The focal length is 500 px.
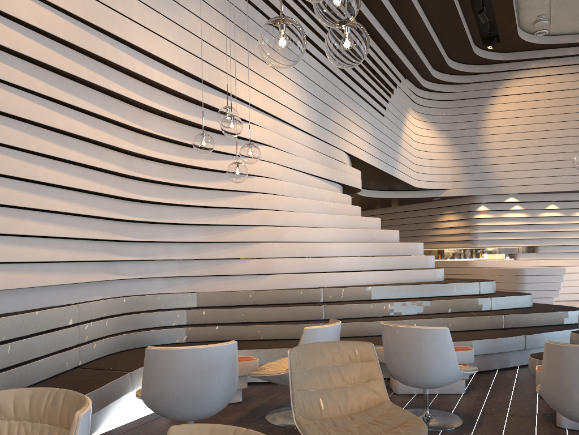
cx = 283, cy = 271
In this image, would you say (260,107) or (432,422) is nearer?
(432,422)

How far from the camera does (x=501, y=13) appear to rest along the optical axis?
9758 mm

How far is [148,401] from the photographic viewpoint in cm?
299

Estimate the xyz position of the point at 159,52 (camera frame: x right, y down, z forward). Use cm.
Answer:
(-100, -175, 400)

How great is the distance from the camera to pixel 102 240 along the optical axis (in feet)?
15.0

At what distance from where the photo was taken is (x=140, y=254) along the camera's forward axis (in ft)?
15.9

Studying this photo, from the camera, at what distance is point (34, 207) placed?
133 inches

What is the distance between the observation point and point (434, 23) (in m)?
9.73

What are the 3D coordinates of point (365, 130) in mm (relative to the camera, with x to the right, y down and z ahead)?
(1414, -2432, 8614)

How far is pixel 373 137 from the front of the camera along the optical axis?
8972mm

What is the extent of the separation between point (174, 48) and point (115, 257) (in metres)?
1.88

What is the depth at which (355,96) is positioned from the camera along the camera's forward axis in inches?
321

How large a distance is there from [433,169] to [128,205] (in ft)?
31.1

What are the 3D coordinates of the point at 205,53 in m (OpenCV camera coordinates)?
(-0.71, -1.98, 4.54)

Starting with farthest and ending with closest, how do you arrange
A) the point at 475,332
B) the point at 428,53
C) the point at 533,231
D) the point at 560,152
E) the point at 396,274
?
the point at 533,231 > the point at 560,152 > the point at 428,53 > the point at 396,274 > the point at 475,332

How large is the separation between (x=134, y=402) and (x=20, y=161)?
215 centimetres

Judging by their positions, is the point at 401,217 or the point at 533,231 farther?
the point at 401,217

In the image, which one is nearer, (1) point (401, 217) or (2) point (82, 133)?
(2) point (82, 133)

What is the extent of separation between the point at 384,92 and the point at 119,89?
273 inches

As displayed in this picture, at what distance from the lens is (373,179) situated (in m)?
10.6

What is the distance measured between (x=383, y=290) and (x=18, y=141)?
4.13 m

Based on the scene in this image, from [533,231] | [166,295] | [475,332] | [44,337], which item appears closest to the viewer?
[44,337]

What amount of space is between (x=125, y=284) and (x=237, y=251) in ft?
4.02
